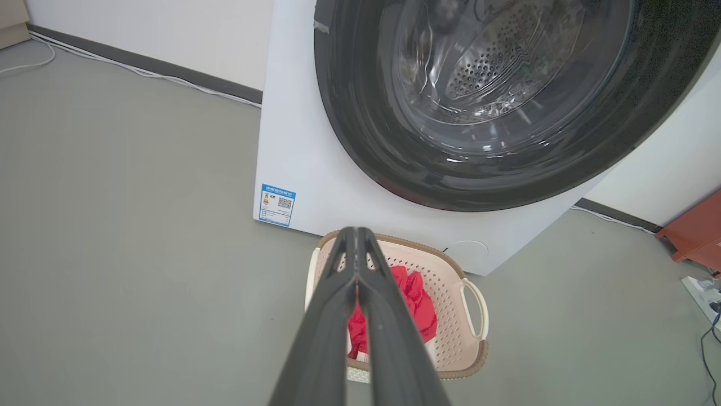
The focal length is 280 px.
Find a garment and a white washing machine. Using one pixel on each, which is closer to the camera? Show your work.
Garment: pixel (409, 282), depth ≈ 54.1 cm
White washing machine: pixel (457, 109), depth ≈ 45.9 cm
Compare the depths: 45.9 < 54.1
Closer to the camera: white washing machine
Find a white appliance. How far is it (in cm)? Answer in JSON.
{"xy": [319, 196], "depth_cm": 56.0}
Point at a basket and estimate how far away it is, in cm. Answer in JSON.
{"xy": [462, 344], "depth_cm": 47.3}
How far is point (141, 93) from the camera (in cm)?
88.1
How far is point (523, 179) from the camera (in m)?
0.473
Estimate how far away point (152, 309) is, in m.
0.466
